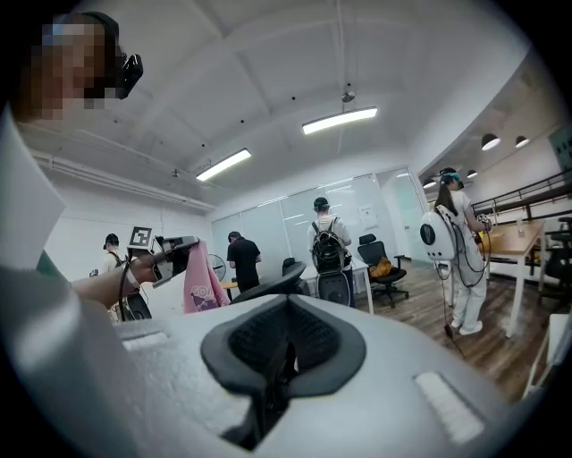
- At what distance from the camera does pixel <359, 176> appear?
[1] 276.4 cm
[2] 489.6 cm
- 1
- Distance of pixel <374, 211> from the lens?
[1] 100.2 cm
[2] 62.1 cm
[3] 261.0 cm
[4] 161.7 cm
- 3
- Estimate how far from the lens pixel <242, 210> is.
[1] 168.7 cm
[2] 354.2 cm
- 2
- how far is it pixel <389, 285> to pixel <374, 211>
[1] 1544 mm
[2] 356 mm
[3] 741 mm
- 1
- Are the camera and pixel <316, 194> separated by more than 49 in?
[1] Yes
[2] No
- 1
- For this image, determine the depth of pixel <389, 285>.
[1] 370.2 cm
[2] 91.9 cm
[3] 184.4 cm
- 3
